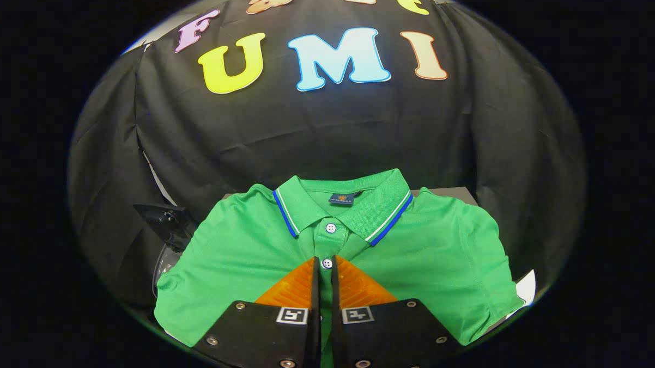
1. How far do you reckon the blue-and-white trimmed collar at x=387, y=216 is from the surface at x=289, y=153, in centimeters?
63.1 centimeters.
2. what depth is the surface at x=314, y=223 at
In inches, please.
7.2 inches.
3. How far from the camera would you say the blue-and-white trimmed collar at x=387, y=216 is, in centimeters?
17.6 centimeters.
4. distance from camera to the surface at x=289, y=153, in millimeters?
734 millimeters.
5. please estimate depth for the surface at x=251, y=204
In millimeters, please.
238 millimeters.
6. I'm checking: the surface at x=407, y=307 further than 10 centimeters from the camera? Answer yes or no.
No.
